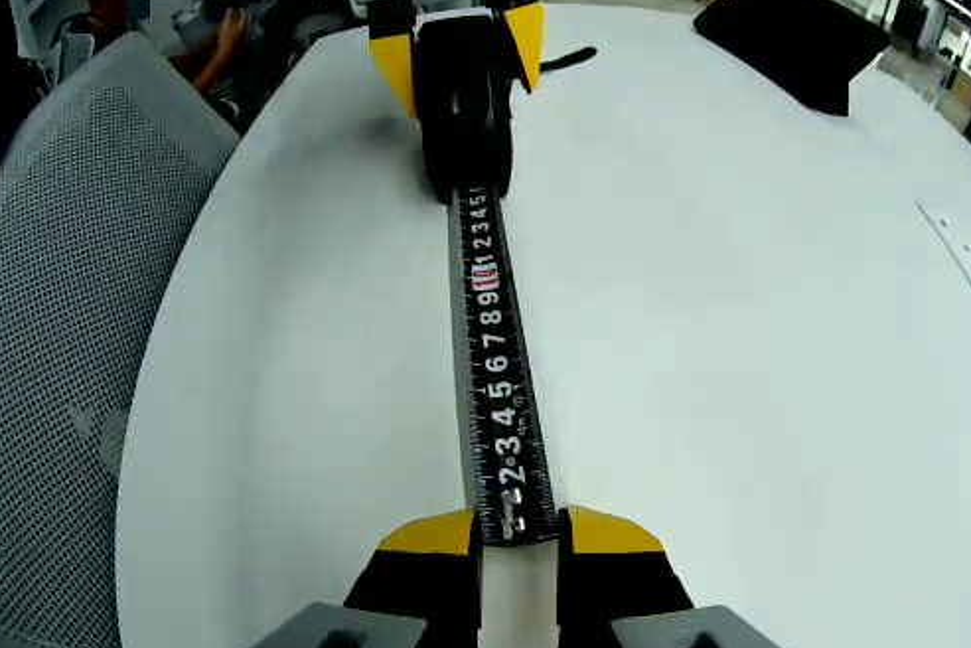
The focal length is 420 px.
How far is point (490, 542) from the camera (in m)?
0.110
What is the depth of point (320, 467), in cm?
13.5
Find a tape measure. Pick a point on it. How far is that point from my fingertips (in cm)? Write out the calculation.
Where the fingertips would meet: at (531, 493), depth ≈ 12.5 cm
Tape measure: at (514, 504), depth ≈ 11.7 cm
Ahead = object depth − fingertip depth = 11.7 − 12.5 = -0.8 cm
Right of the fingertips ≈ -0.6 cm
Down from the fingertips ≈ 0.0 cm
Distance = √(ahead² + right² + down²) = √((-0.8)² + (-0.6)² + 0.0²) = 1.0 cm
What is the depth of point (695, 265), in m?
0.186
